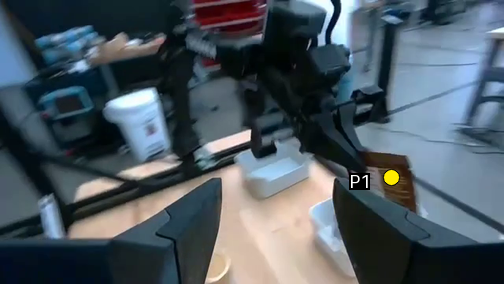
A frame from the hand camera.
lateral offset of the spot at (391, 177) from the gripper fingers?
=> right by 0.13 m
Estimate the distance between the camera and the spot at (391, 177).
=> 0.25 m
